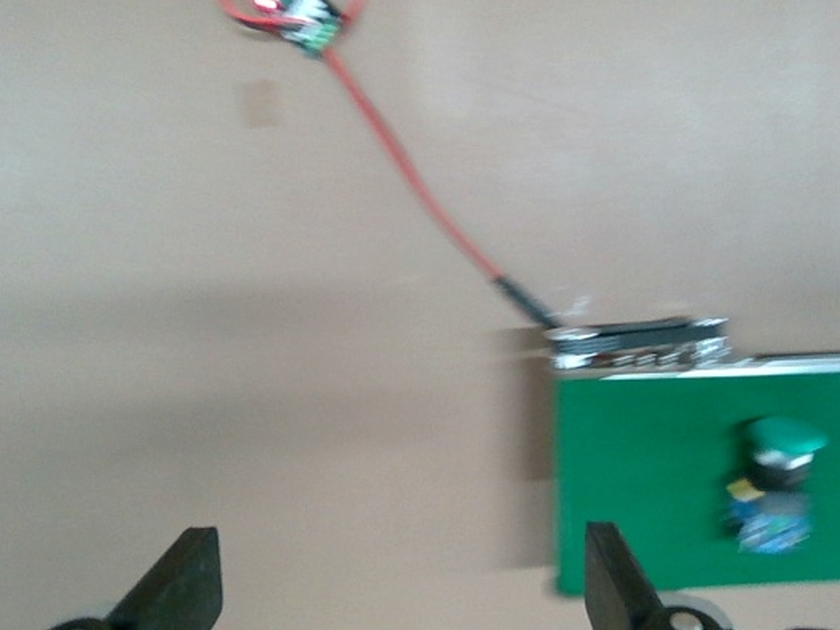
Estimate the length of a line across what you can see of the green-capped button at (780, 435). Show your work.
True size ≈ 5.0 cm
Edges: (752, 430), (826, 443)
Size in pixels = √((826 - 752)² + (443 - 430)²) = 75 px
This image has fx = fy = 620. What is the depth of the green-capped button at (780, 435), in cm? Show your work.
Depth = focal length × true size / size in pixels = 620 × 5.0 / 75 = 41.3 cm
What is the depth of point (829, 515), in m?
0.399
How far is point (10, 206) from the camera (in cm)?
41.6
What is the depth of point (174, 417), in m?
0.444
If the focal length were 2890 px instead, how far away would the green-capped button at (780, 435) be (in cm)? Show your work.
Depth = focal length × true size / size in pixels = 2890 × 5.0 / 75 = 192.7 cm
